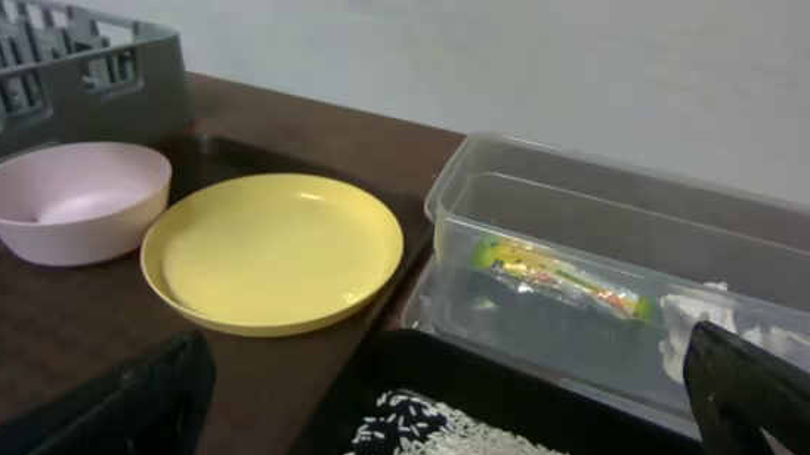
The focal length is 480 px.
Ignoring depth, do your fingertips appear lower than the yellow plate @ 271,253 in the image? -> Yes
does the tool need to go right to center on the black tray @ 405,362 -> No
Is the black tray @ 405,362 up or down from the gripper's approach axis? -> Down
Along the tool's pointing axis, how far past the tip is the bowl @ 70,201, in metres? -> 0.277 m
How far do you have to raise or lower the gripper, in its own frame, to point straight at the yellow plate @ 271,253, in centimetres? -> 12.5 cm down
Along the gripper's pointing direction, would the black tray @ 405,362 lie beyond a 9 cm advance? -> Yes
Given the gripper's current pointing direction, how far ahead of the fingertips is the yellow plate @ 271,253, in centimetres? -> 24.5 cm
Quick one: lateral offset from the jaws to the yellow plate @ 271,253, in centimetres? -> 13.1 cm left
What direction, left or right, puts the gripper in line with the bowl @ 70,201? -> Left
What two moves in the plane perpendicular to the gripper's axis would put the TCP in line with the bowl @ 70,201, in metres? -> 0.304 m left; 0.097 m down
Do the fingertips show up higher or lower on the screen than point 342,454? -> Higher
